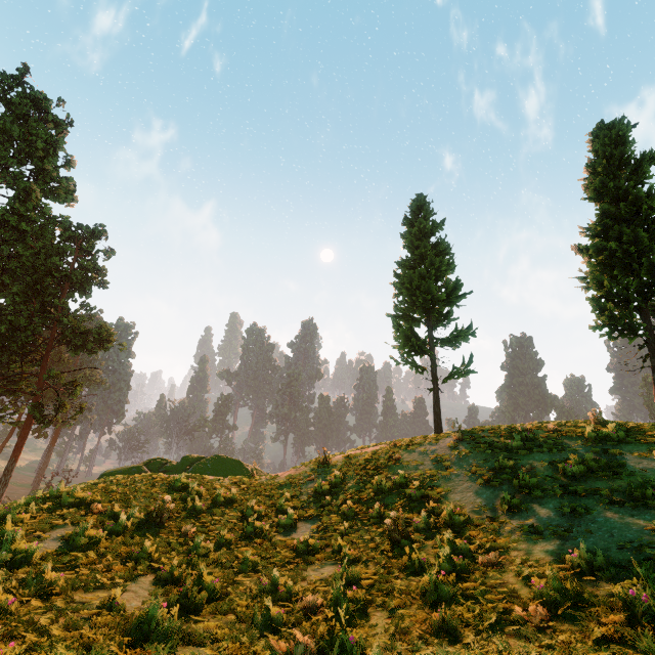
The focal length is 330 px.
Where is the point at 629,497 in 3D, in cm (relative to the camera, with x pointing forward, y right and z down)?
(731, 675, 380)

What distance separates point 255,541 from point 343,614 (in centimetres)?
566

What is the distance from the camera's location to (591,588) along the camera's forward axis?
4.66 m

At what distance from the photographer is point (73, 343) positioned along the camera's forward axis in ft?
98.7

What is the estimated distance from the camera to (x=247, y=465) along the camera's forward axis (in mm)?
19719

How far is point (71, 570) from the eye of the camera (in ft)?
19.0

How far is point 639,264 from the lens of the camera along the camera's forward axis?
14.8 meters

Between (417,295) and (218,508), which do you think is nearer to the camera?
(218,508)

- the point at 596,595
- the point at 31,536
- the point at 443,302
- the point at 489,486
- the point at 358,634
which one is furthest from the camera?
the point at 443,302

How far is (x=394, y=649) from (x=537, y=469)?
816cm

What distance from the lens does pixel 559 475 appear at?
9.24 meters

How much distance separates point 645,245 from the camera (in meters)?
14.3

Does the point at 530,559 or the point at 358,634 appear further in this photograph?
the point at 530,559

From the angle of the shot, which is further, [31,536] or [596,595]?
[31,536]

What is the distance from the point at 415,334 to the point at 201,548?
15.2 m

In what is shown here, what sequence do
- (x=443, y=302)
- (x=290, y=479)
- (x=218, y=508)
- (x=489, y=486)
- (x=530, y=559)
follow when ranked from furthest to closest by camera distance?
(x=443, y=302) > (x=290, y=479) > (x=218, y=508) > (x=489, y=486) > (x=530, y=559)

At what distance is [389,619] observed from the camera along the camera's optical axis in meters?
4.82

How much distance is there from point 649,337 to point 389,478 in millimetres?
12792

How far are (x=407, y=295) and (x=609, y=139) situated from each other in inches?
510

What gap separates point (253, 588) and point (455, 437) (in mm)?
10352

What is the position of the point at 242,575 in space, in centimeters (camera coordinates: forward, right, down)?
(674, -176, 511)

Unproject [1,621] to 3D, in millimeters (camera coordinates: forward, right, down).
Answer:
(3723, -3705, 3345)

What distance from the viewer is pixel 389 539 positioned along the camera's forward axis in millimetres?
8570
